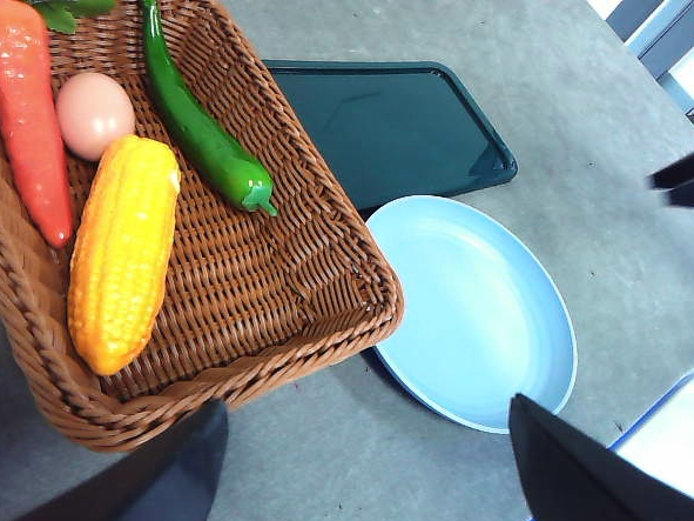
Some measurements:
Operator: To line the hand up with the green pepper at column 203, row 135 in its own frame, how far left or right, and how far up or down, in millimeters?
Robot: The sideways and vertical offset from the gripper's axis to the green pepper at column 203, row 135 is 110 mm left and 38 mm up.
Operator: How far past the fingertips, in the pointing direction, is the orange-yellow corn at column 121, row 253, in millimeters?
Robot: 149 mm from the fingertips.
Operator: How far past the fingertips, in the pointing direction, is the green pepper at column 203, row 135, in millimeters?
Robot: 257 mm from the fingertips.
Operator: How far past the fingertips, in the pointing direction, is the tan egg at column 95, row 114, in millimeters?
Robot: 217 mm from the fingertips.
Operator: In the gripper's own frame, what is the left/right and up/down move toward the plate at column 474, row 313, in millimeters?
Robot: The in-plane displacement from the gripper axis to the plate at column 474, row 313 amounts to 83 mm right and 103 mm down.
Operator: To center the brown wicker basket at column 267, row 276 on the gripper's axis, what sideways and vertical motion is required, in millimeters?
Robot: Move the gripper 69 mm left and 48 mm down.
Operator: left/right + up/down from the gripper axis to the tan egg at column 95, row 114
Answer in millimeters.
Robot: In the gripper's own frame, pointing the fingers straight at the tan egg at column 95, row 114 calls for a shift of 159 mm left and 54 mm up.
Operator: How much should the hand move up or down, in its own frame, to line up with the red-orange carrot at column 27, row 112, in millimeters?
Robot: The up/down move of the end effector in its own frame that lines it up with the red-orange carrot at column 27, row 112 is 56 mm up.
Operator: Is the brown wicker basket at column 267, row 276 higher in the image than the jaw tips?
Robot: Yes.
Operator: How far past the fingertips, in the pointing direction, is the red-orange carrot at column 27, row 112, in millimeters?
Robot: 196 mm from the fingertips.
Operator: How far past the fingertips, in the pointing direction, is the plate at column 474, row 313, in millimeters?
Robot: 290 mm from the fingertips.
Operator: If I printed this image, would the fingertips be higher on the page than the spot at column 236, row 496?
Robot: Yes.
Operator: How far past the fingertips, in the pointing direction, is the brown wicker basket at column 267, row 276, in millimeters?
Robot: 225 mm from the fingertips.
